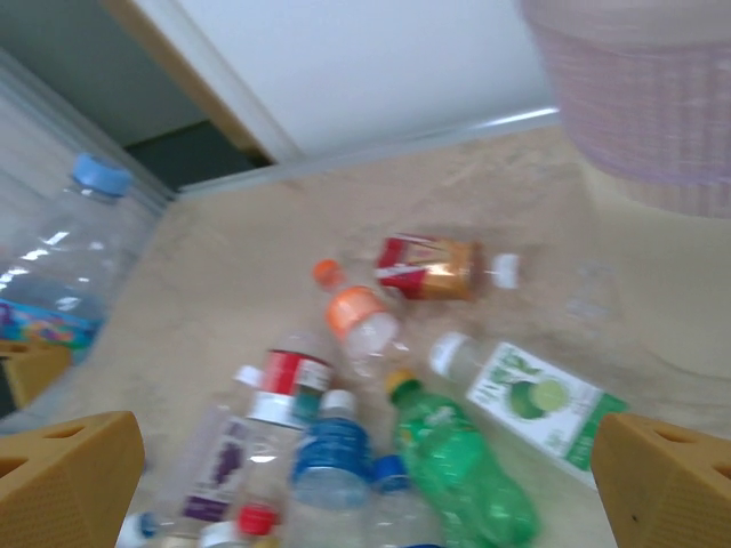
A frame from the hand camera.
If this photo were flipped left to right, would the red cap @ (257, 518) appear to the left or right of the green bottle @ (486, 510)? right
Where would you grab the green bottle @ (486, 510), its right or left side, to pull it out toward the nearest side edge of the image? right
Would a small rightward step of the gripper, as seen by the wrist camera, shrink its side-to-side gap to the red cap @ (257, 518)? no
